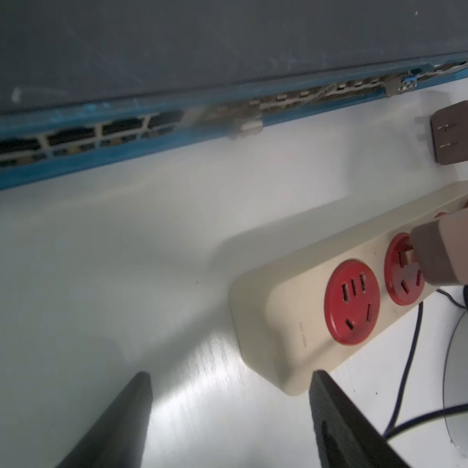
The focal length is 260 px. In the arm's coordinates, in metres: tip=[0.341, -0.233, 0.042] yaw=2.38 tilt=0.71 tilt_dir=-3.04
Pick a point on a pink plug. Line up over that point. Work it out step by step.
Pink plug: at (456, 252)
Spot straight below the gripper: (202, 355)
Offset right in the picture ≈ 0.089 m
Offset up in the picture ≈ 0.044 m
Picture right, in the arm's axes = (cos(yaw), sin(yaw)) = (cos(2.38), sin(2.38)) = (-0.724, 0.690)
Picture up, in the arm's axes = (-sin(yaw), cos(yaw)) = (-0.690, -0.724)
Move = offset right * picture right + offset up * picture up = 0.089 * (-0.724, 0.690) + 0.044 * (-0.690, -0.724) = (-0.095, 0.030) m
Goal = tip + move = (0.341, -0.233) + (-0.095, 0.030) = (0.246, -0.203) m
Length of the move = sqrt((-0.095)^2 + 0.030^2) = 0.100 m
Lined up before moving (within 0.02 m)? 0.100 >= 0.02, so no
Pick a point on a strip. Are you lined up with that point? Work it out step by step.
Strip: at (286, 308)
Spot straight below the gripper: (202, 355)
Offset right in the picture ≈ 0.024 m
Offset up in the picture ≈ 0.023 m
Picture right, in the arm's axes = (cos(yaw), sin(yaw)) = (cos(2.38), sin(2.38)) = (-0.724, 0.690)
Picture up, in the arm's axes = (-sin(yaw), cos(yaw)) = (-0.690, -0.724)
Move = offset right * picture right + offset up * picture up = 0.024 * (-0.724, 0.690) + 0.023 * (-0.690, -0.724) = (-0.033, 0.000) m
Goal = tip + move = (0.341, -0.233) + (-0.033, 0.000) = (0.308, -0.233) m
Length of the move = sqrt((-0.033)^2 + 0.000^2) = 0.033 m
Lined up (within 0.02 m)? 0.033 >= 0.02, so no
